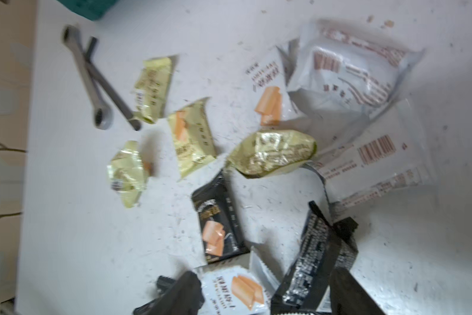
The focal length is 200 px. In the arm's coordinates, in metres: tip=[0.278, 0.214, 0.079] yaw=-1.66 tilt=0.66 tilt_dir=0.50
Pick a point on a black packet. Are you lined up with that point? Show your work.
Black packet: pixel (316, 260)
Where the gripper would land if lowered straight down: (299, 240)
Offset right in the picture ≈ 0.018 m
Offset up in the picture ≈ -0.003 m
Picture right, in the arm's axes = (cos(yaw), sin(yaw)) = (cos(-1.66), sin(-1.66)) = (-0.089, -0.996)
Picture up, in the arm's axes = (-sin(yaw), cos(yaw)) = (0.996, -0.089)
Move = offset right × picture right + offset up × picture up = 0.018 × (-0.089, -0.996) + (-0.003) × (0.996, -0.089) = (-0.005, -0.018) m
Goal = tip + move = (0.278, 0.214) + (-0.005, -0.018) = (0.273, 0.196) m
Distance to move = √((-0.005)² + (-0.018)²) = 0.019 m
Lined up (within 0.02 m)? 0.019 < 0.02, so yes
